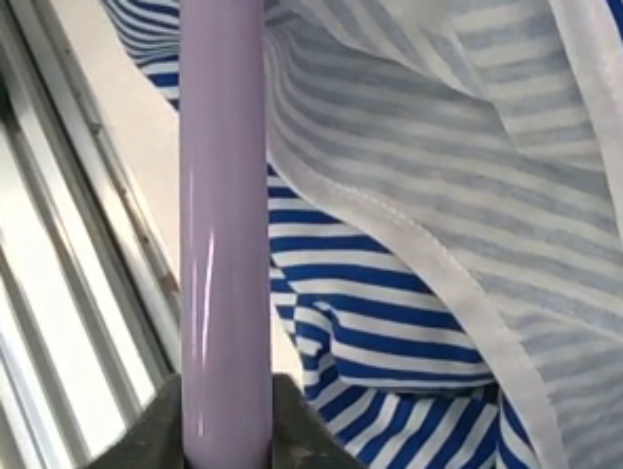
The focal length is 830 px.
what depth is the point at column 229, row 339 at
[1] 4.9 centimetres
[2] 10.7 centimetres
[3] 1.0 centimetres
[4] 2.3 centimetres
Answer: [2]
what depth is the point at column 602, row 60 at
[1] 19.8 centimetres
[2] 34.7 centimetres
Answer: [1]
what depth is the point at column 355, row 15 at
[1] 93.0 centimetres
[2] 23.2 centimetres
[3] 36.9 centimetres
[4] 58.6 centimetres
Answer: [2]
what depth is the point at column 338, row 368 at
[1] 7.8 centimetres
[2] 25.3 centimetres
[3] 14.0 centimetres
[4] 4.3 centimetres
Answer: [2]
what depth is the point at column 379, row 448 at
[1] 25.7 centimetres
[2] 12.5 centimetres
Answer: [1]
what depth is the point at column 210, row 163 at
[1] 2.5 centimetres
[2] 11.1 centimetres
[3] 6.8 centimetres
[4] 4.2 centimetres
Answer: [2]
